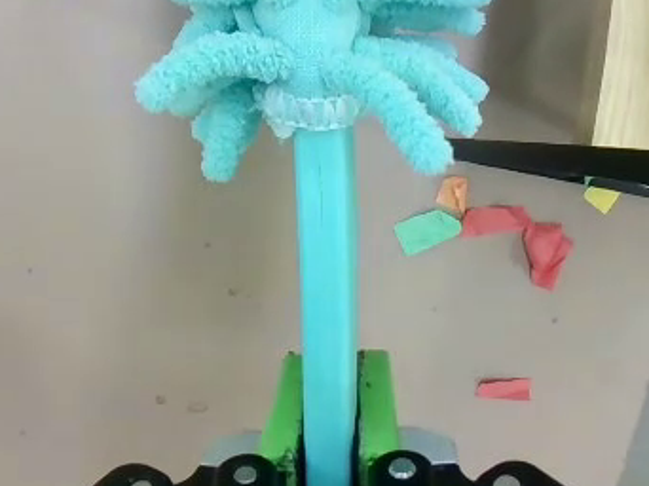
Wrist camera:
depth of the surface at column 340, row 173: 111 mm
depth of the surface at column 433, row 221: 399 mm
depth of the surface at column 562, row 23: 395 mm
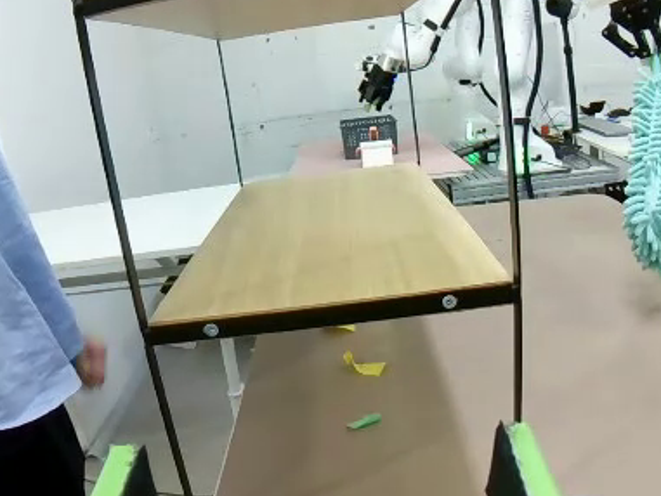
depth of the duster located at column 656, row 174: 640 mm
depth of the surface at column 214, row 51: 3448 mm
depth of the surface at column 505, row 378: 539 mm
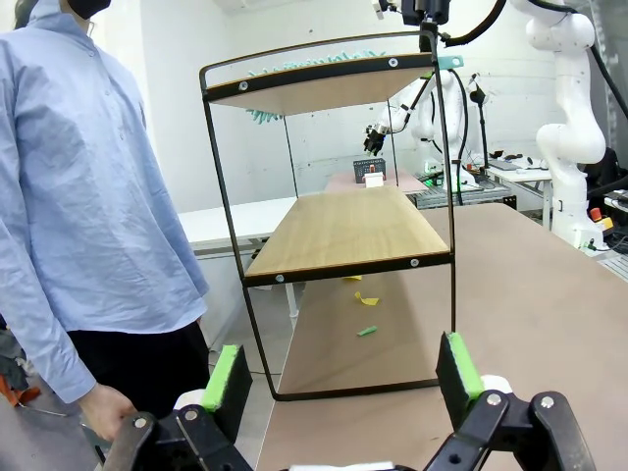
depth of the shelf located at column 343, row 231: 429 mm
depth of the surface at column 427, row 254: 318 mm
depth of the surface at column 278, row 274: 333 mm
